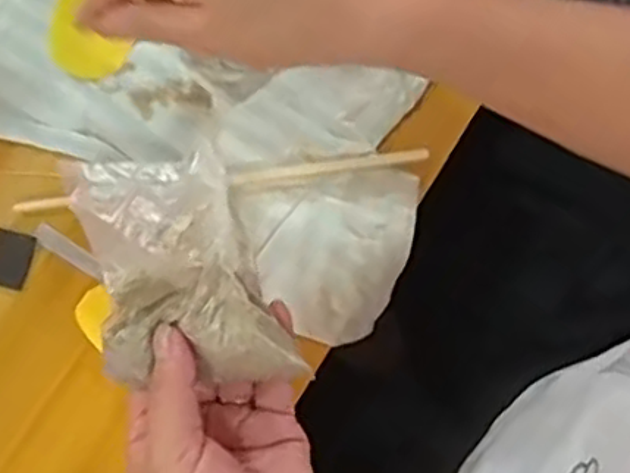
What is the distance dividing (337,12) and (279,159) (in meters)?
0.13

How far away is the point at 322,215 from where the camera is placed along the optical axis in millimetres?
467

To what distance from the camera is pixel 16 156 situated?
1.555 feet

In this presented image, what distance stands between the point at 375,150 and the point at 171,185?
5.50 inches

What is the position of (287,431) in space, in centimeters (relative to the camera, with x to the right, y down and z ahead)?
(-1.3, 8.8, 38.3)

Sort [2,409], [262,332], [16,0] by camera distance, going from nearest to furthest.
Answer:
[262,332]
[2,409]
[16,0]

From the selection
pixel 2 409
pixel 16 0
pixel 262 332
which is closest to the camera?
pixel 262 332

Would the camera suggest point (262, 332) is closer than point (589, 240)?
Yes

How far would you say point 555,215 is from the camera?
1.674ft

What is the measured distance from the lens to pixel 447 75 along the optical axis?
373 millimetres

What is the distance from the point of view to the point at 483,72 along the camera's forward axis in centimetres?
36.8

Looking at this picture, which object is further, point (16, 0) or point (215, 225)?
point (16, 0)

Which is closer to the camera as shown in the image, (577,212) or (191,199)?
(191,199)

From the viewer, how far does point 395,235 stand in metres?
0.47

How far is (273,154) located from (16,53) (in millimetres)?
161

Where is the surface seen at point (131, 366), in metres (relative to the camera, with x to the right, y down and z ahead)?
(-0.081, 0.058, 0.378)

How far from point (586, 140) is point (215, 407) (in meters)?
0.21

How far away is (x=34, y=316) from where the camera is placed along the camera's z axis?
1.520 feet

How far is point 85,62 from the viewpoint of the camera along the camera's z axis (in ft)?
1.60

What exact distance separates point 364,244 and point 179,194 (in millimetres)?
135

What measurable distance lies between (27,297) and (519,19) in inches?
11.57

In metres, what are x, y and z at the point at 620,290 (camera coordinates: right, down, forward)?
(0.181, 0.032, 0.499)

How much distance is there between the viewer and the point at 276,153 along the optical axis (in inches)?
18.74
